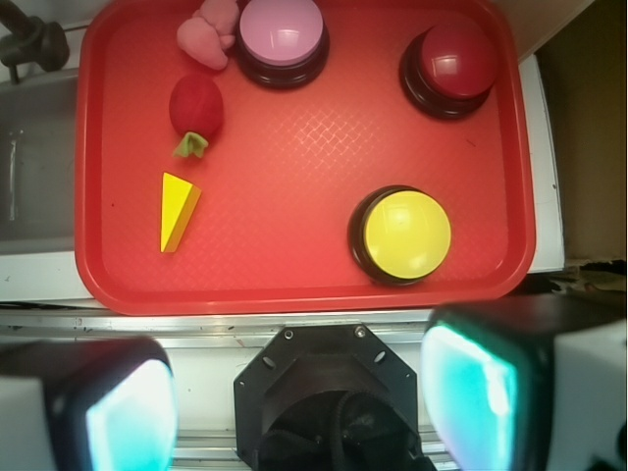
[request] What's the z-distance of the red button seen at [452, 63] from the camera?
[reply] The estimated depth of the red button seen at [452, 63] from the camera is 26.1 centimetres.
[request] Is the point at [184, 391] less than 62 centimetres out from the lens?
[reply] Yes.
[request] camera to the ball seen at [197, 105] distance pls
[reply] The ball seen at [197, 105] sits 24.6 centimetres from the camera.
[request] Depth to the point at [45, 220], please.
[reply] The point at [45, 220] appears at a camera distance of 28.0 centimetres.
